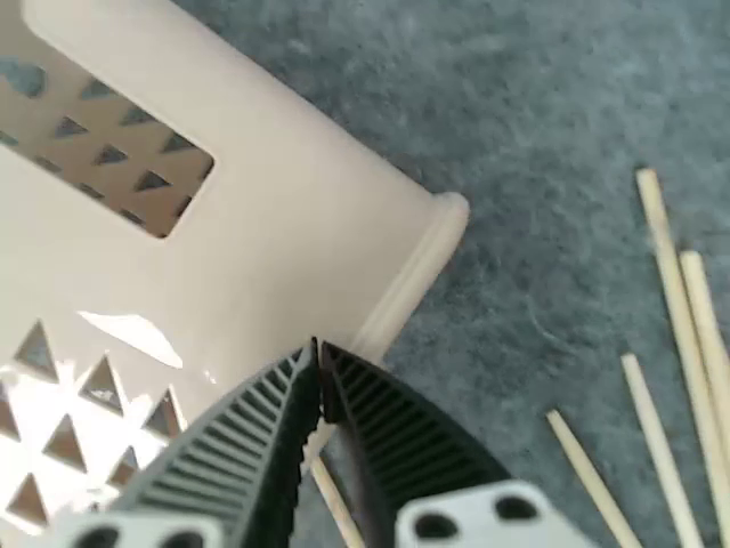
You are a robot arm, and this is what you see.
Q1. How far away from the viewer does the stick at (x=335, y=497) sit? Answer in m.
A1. I'd estimate 0.170 m.

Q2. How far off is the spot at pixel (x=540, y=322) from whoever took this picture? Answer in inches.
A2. It's 6.4 in away.

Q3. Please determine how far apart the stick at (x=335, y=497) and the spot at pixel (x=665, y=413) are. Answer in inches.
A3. Somewhere around 4.2 in.

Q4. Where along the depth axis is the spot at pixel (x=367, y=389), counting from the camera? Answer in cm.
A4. It's roughly 10.8 cm from the lens.

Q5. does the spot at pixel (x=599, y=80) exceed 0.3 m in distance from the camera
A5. No.

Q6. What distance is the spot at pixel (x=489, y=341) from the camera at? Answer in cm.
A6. I'd estimate 16.4 cm.

